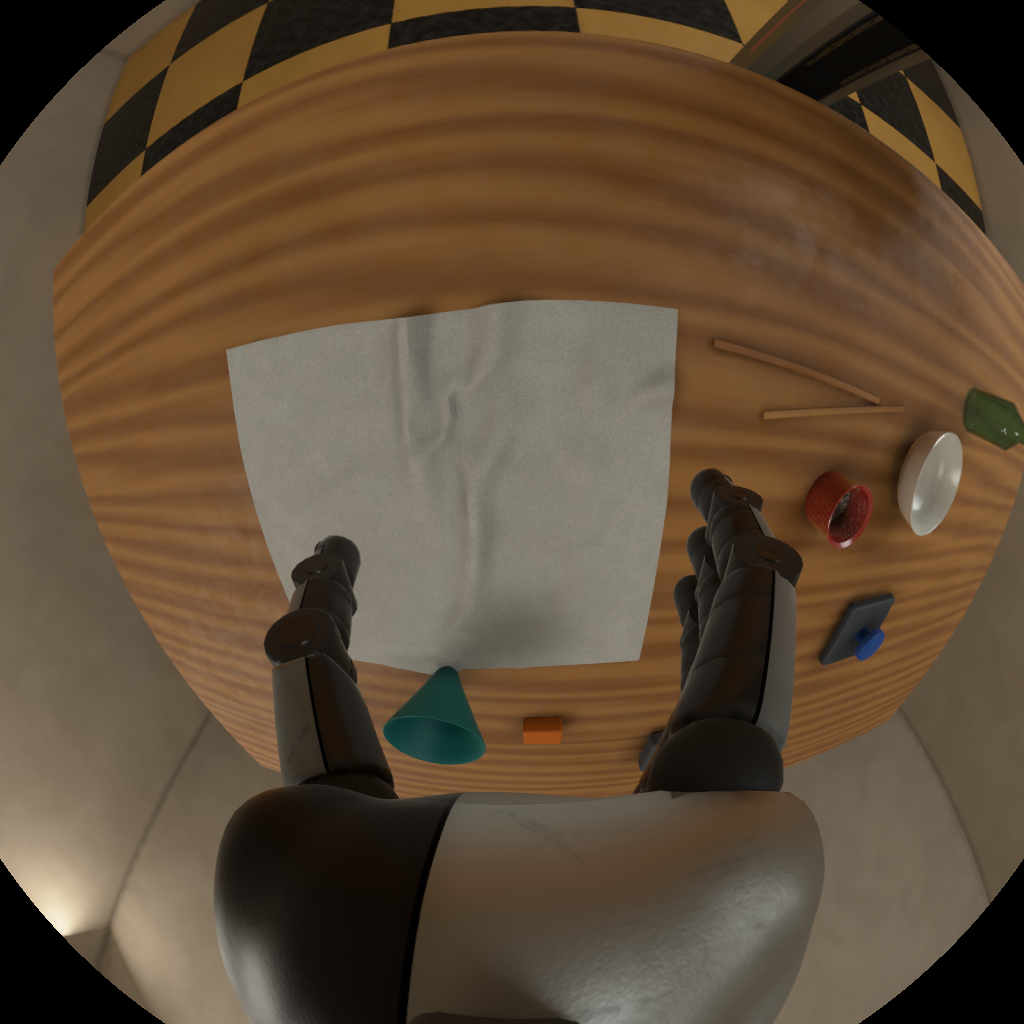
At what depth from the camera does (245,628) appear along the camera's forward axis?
0.44 meters

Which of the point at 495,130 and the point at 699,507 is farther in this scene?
the point at 495,130

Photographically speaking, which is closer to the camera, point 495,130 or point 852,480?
point 495,130

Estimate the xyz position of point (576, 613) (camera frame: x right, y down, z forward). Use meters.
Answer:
(0.069, 0.109, 0.385)

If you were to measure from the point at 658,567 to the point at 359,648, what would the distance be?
37.1 cm

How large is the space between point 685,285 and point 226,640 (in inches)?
29.57

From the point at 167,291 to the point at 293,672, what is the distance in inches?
17.95

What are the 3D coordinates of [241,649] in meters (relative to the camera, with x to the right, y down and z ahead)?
(-0.436, 0.221, 0.462)

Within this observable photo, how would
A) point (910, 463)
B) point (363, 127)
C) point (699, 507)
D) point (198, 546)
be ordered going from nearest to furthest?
point (699, 507), point (363, 127), point (910, 463), point (198, 546)

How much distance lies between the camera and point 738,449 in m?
0.30

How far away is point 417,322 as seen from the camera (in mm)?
251

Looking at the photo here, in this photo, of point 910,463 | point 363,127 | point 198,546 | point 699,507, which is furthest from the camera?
point 198,546

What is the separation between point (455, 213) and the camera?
22.1 cm

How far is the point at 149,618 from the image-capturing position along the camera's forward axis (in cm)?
46.7

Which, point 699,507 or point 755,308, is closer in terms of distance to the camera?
point 699,507

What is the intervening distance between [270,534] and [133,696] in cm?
223.2

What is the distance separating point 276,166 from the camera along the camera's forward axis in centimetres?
18.5

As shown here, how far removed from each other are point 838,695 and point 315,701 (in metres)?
0.92

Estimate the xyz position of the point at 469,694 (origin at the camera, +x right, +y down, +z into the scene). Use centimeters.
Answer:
(-5.7, 24.6, 46.0)

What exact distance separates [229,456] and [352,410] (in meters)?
0.17

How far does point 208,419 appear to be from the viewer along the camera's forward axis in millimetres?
297

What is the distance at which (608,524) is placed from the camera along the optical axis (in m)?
0.34

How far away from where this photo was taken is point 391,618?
1.310 feet
